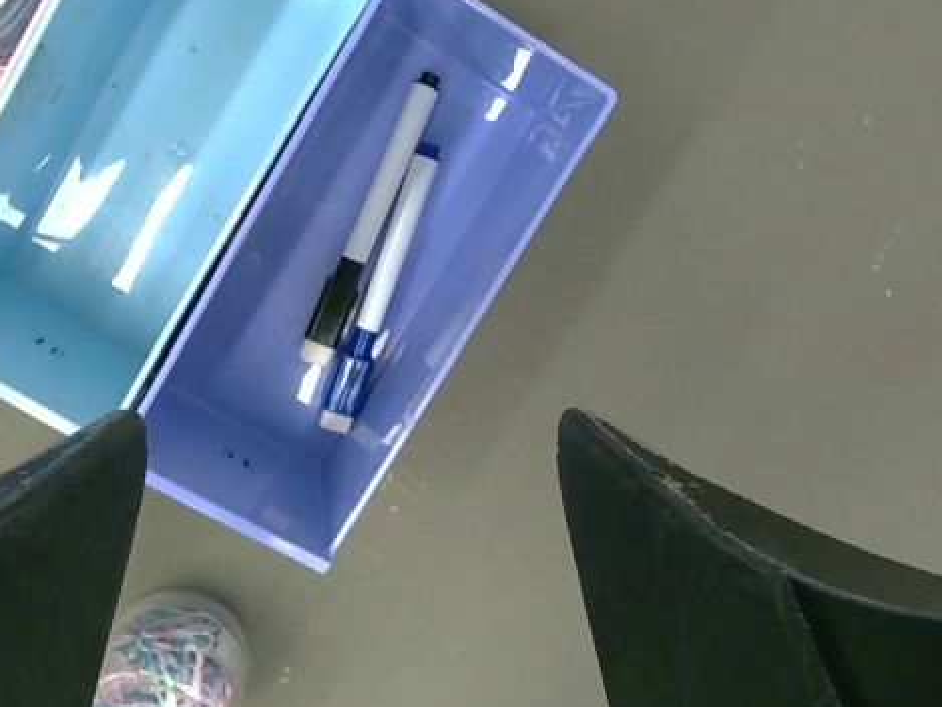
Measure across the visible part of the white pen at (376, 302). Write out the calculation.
True size ≈ 11.1 cm
Opposite edges: (334, 431), (430, 143)
Size in pixels = √((430 - 334)² + (431 - 143)²) = 304 px
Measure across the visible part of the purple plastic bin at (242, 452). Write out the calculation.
True size ≈ 16.5 cm
Opposite edges: (208, 513), (509, 24)
Size in pixels = √((509 - 208)² + (513 - 24)²) = 574 px
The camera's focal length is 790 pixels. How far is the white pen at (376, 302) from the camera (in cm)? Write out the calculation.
Distance = focal length · true size / size in pixels = 790 · 11.1 / 304 = 28.8 cm
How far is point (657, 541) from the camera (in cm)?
10.0
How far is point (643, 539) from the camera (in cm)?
10.5
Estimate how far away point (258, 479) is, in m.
0.267
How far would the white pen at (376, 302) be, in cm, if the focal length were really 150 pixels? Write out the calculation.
Distance = focal length · true size / size in pixels = 150 · 11.1 / 304 = 5.5 cm
